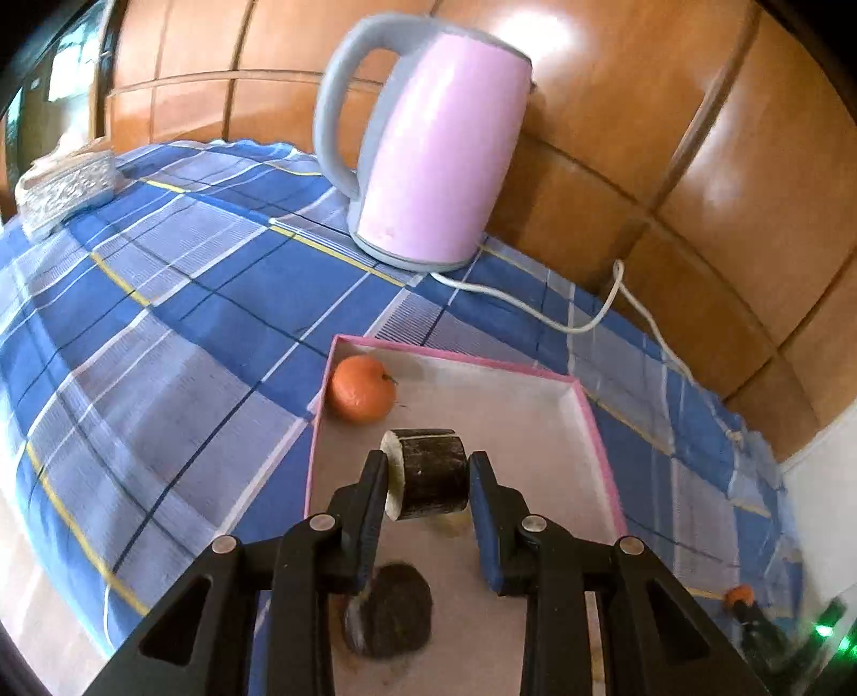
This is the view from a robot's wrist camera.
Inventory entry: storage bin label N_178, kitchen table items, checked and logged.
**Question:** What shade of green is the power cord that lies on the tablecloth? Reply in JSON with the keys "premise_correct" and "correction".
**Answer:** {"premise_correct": false, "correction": "The cord on the tablecloth is white, not green."}

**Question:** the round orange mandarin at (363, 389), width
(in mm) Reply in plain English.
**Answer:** The estimated width of the round orange mandarin at (363, 389) is 38 mm.

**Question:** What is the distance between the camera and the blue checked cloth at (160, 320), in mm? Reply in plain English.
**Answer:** Measured from the camera, the blue checked cloth at (160, 320) is 194 mm away.

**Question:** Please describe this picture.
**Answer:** A black gripper holds a short piece with dark sides and a pale cut end over a shallow box containing a round orange fruit, on a table with a checked cloth and a pink kettle near a wood-panelled wall.

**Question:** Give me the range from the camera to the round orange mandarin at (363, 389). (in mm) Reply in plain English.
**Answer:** Along the camera's viewing axis, the round orange mandarin at (363, 389) is 175 mm out.

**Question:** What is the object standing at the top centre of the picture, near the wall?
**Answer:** An electric kettle.

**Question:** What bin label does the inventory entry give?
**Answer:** The inventory entry gives the bin label N_178.

